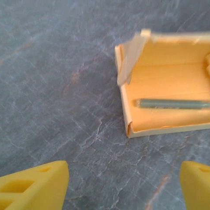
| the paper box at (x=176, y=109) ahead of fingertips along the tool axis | 12.4 cm |
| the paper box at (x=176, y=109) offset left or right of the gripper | Right: 6.6 cm |
